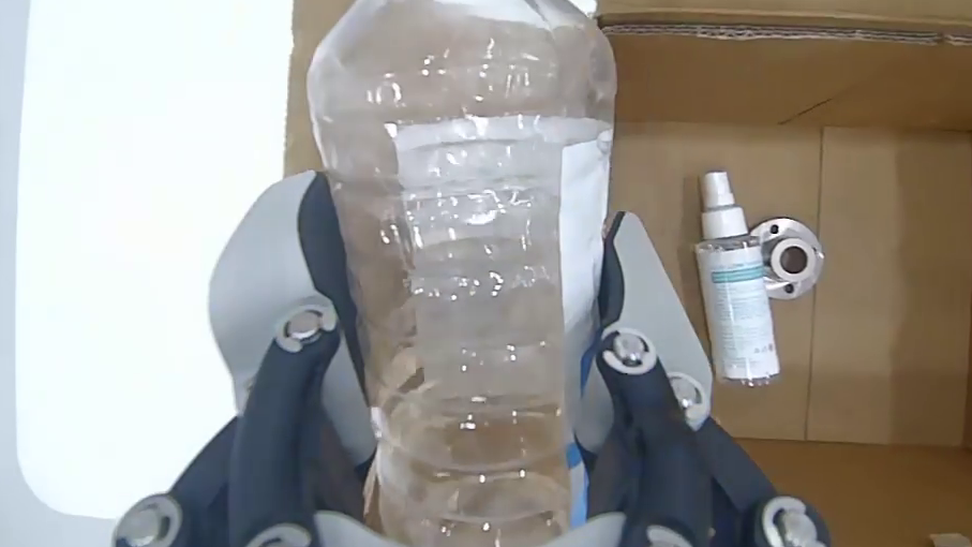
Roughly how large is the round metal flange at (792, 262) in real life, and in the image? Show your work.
True size: about 5.4 cm
Edge pixels: (780, 217), (801, 295)
Size in the image = sqrt((801 - 780)^2 + (295 - 217)^2) = 81 px
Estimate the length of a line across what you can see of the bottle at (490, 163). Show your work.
True size: about 5.8 cm
Edge pixels: (319, 150), (607, 172)
Size in the image = sqrt((607 - 319)^2 + (172 - 150)^2) = 289 px
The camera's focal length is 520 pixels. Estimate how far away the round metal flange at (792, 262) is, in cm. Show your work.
Distance = focal length * true size / size in the image = 520 * 5.4 / 81 = 34.7 cm
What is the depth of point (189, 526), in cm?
6.8
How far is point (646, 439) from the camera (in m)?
0.075
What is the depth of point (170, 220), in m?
0.395
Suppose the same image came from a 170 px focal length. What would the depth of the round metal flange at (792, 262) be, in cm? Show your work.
Distance = focal length * true size / size in the image = 170 * 5.4 / 81 = 11.3 cm
